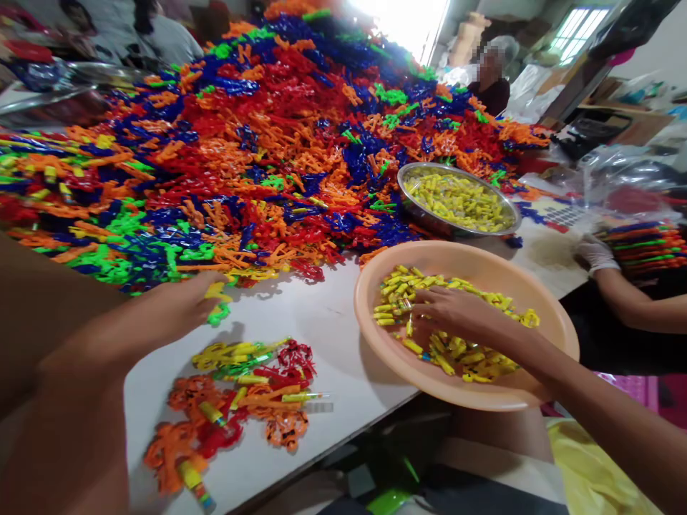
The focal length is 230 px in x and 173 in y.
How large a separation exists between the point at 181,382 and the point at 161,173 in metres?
0.559

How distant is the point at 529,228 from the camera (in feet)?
2.374

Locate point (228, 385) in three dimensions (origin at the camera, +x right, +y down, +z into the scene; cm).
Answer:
(-16.5, 24.8, 34.7)

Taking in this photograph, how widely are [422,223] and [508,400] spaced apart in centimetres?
48.9

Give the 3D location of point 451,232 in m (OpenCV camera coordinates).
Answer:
(0.296, -0.090, 0.582)

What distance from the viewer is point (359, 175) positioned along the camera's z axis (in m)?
0.665

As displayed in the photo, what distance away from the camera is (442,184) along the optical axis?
2.139ft

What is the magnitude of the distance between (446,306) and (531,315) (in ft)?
0.648

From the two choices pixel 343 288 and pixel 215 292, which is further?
pixel 343 288

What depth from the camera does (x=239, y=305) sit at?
455 millimetres

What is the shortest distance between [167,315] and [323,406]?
0.265 metres

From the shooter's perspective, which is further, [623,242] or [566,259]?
[566,259]

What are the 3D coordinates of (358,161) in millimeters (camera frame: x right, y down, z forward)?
(49, -375, 663)

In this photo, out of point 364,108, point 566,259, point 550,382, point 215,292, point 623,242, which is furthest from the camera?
point 364,108

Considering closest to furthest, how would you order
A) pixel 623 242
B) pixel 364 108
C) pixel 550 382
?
pixel 550 382, pixel 623 242, pixel 364 108

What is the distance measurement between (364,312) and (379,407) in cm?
18.8

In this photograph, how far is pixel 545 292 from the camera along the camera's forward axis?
37.7cm

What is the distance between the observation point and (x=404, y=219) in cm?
60.6

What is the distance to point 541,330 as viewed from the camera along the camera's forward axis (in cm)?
34.3

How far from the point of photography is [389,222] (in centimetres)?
58.2

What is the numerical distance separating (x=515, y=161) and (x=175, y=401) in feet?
4.940

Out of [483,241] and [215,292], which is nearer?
[215,292]

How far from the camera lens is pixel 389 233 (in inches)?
21.30
